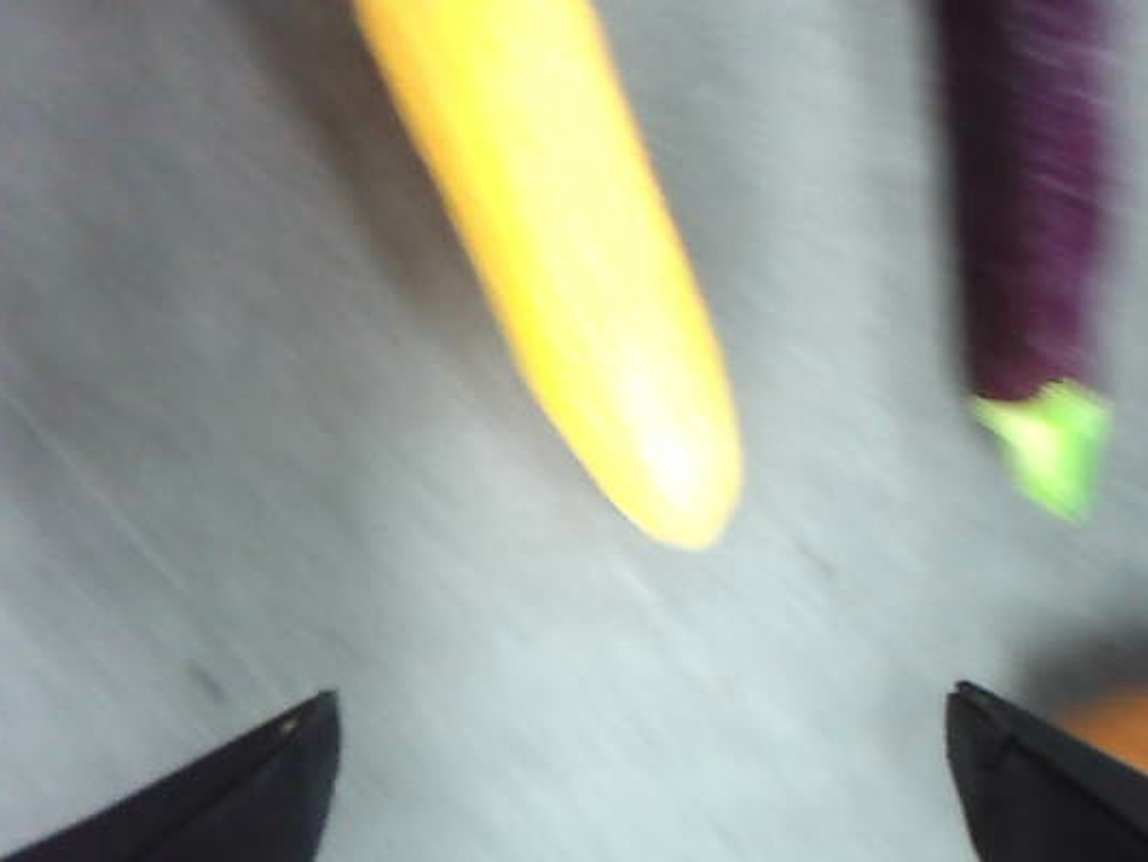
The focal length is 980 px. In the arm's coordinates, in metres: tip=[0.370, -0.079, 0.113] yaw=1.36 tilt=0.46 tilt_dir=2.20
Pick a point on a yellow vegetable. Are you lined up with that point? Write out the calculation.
Yellow vegetable: pixel (503, 85)
Spot straight below the gripper: (508, 627)
Gap right in the image ≈ -0.007 m
Gap up in the image ≈ 0.109 m
Image right, in the arm's axes = (cos(yaw), sin(yaw)) = (cos(1.36), sin(1.36)) = (0.209, 0.978)
Image up, in the arm's axes = (-sin(yaw), cos(yaw)) = (-0.978, 0.209)
Move = gap right × image right + gap up × image up = -0.007 × (0.209, 0.978) + 0.109 × (-0.978, 0.209) = (-0.108, 0.016) m
New position = tip + move = (0.370, -0.079) + (-0.108, 0.016) = (0.262, -0.063) m
Distance to move = √((-0.108)² + 0.016²) = 0.109 m
Lined up (within 0.02 m)? 0.109 ≥ 0.02, so no
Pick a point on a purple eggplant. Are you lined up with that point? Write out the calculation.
Purple eggplant: pixel (1027, 63)
Spot straight below the gripper: (508, 627)
Gap right in the image ≈ 0.120 m
Gap up in the image ≈ 0.133 m
Image right, in the arm's axes = (cos(yaw), sin(yaw)) = (cos(1.36), sin(1.36)) = (0.209, 0.978)
Image up, in the arm's axes = (-sin(yaw), cos(yaw)) = (-0.978, 0.209)
Move = gap right × image right + gap up × image up = 0.120 × (0.209, 0.978) + 0.133 × (-0.978, 0.209) = (-0.105, 0.145) m
New position = tip + move = (0.370, -0.079) + (-0.105, 0.145) = (0.265, 0.066) m
Distance to move = √((-0.105)² + 0.145²) = 0.179 m
Lined up (within 0.02 m)? 0.179 ≥ 0.02, so no
